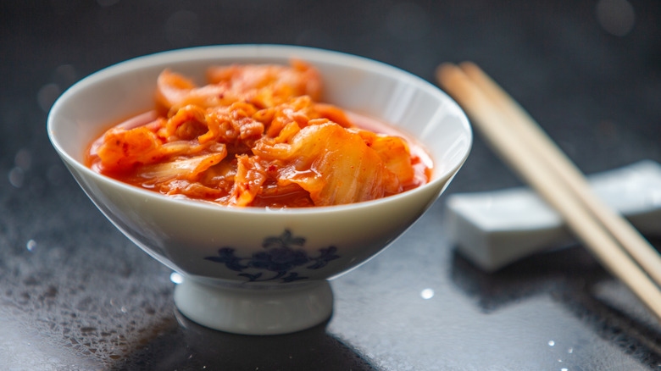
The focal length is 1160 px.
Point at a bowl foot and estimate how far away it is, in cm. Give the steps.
Location: (256, 307)
Endpoints: (174, 303), (332, 308)
Apparent size = sqrt((332 - 174)^2 + (308 - 303)^2) = 158 px
True size: about 4.1 cm
Depth = focal length * true size / apparent size = 1160 * 4.1 / 158 = 30.1 cm
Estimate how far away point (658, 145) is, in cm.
44.4
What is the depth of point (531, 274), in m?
0.35
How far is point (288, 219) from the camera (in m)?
0.27
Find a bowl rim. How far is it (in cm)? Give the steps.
Location: (253, 54)
Endpoints: (53, 105), (467, 119)
Apparent size = sqrt((467 - 53)^2 + (119 - 105)^2) = 414 px
True size: about 12.6 cm
Depth = focal length * true size / apparent size = 1160 * 12.6 / 414 = 35.3 cm
